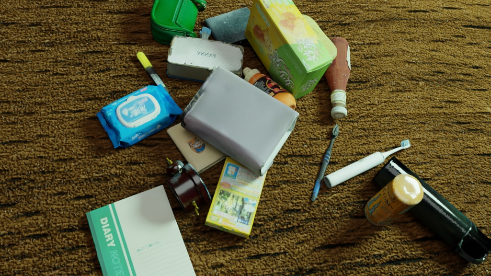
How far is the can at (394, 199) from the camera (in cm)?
83.0
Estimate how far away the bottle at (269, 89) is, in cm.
97.6
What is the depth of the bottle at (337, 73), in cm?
101.8
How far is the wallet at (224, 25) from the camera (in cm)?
107.6
